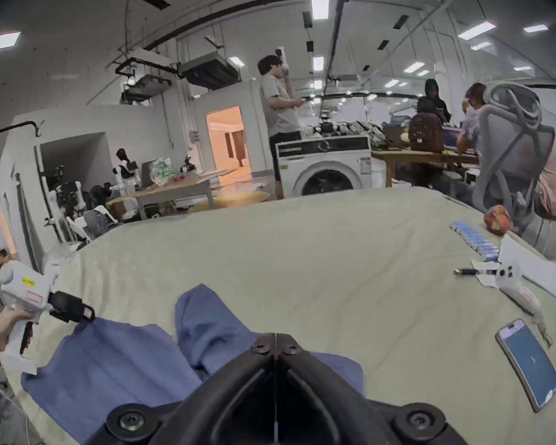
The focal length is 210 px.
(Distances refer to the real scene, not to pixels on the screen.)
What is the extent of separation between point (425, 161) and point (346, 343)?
1330mm

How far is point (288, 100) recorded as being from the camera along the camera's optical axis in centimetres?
165.3

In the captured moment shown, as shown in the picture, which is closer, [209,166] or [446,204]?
[446,204]

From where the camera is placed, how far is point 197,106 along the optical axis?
5.570 m

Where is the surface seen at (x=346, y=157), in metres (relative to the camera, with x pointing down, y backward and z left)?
(-0.404, -1.212, -0.417)

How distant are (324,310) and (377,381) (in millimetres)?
138

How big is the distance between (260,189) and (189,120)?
11.270 ft

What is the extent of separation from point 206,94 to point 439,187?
6562mm

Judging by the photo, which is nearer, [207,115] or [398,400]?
[398,400]

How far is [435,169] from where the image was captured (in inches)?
46.80

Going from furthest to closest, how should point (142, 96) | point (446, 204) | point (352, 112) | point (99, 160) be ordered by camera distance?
point (352, 112) → point (142, 96) → point (99, 160) → point (446, 204)

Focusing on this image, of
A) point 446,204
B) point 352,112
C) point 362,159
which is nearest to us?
point 446,204

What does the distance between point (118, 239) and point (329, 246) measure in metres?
1.041

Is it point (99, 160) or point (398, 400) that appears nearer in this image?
point (398, 400)

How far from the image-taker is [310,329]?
26.4cm

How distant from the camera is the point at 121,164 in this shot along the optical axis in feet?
9.697

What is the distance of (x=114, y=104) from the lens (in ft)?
11.930

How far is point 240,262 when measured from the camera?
48.1 centimetres

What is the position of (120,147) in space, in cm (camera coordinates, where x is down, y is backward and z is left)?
(-194.0, -392.4, 377.2)

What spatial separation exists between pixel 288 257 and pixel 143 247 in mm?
587

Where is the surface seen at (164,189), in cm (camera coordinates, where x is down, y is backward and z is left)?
(-21.7, -116.6, 69.8)

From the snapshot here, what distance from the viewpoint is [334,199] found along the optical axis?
0.884 meters

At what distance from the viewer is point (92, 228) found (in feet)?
5.172
